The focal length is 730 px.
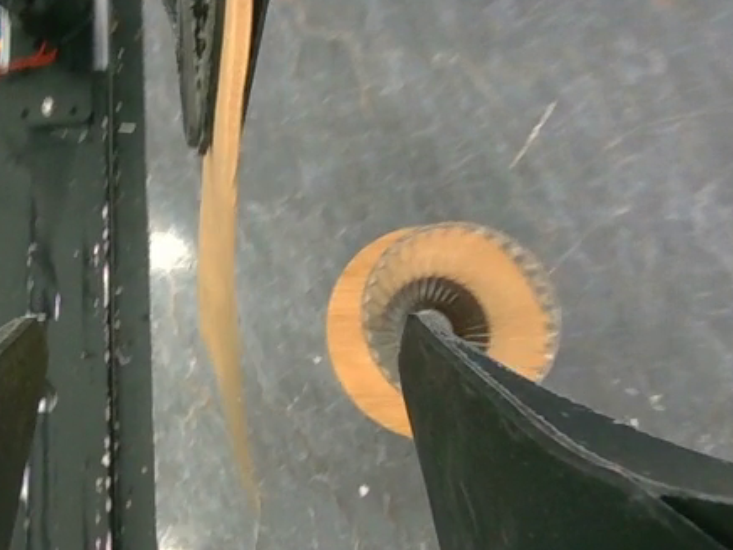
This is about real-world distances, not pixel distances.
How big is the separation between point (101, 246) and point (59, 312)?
0.197 ft

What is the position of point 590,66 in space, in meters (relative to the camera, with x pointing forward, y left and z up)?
(0.633, -0.180, 0.173)

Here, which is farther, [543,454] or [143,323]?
[143,323]

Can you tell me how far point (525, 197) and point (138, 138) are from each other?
31.2cm

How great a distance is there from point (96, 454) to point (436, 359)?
44.8 cm

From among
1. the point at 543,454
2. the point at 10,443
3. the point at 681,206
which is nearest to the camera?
the point at 543,454

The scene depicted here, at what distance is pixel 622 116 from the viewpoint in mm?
627

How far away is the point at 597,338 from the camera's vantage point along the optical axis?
0.585 m

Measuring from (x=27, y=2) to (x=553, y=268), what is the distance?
1.443 ft

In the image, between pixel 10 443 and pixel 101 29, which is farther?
pixel 101 29

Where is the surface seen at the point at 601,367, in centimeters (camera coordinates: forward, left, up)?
(58.1, -16.9, -6.8)

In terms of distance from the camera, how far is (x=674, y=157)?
626 mm

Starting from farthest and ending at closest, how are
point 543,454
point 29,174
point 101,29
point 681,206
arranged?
1. point 681,206
2. point 101,29
3. point 29,174
4. point 543,454

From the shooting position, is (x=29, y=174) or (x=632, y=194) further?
(x=632, y=194)

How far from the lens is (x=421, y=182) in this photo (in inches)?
23.24

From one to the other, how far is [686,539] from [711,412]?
574mm

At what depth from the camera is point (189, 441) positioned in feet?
1.717

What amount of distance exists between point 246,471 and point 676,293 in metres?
0.353

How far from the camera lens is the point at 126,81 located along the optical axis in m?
0.574

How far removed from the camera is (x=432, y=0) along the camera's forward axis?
626 millimetres

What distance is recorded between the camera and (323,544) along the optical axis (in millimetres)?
524

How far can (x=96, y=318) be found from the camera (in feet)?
1.733

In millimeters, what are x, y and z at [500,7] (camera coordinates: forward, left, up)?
(633, -109, 226)
